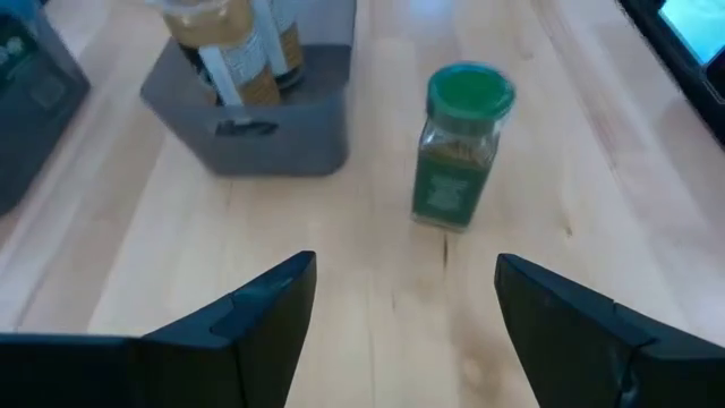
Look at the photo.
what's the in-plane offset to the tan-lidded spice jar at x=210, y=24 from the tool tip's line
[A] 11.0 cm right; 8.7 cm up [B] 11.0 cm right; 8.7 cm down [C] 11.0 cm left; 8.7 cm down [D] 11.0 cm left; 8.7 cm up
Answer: D
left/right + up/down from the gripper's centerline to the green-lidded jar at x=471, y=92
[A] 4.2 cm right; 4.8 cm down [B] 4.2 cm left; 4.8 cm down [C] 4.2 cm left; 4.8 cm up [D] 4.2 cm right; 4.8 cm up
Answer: D
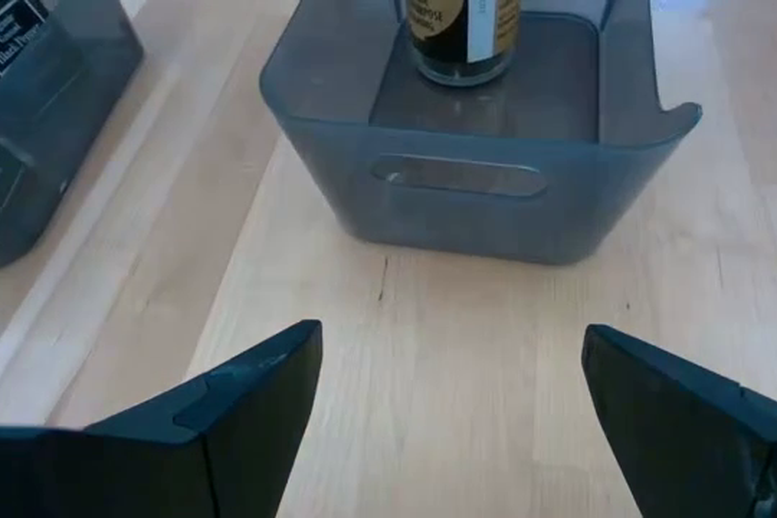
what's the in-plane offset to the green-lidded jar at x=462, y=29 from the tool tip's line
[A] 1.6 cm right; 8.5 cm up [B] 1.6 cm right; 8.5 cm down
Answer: A
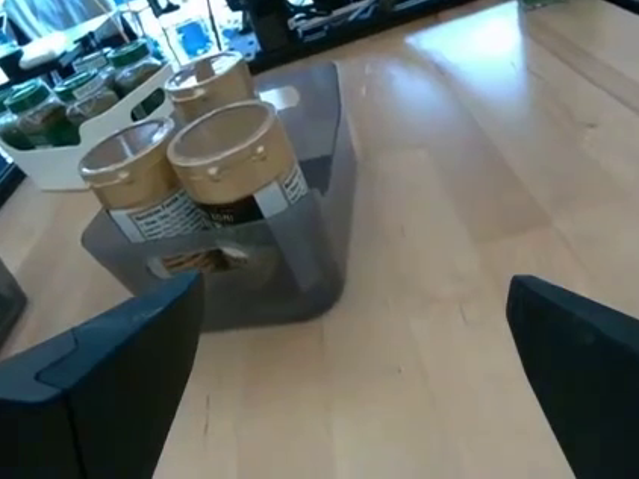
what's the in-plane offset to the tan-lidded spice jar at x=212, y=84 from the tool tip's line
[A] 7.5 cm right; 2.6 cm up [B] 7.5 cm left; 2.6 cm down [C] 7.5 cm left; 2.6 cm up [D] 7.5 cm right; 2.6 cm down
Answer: C
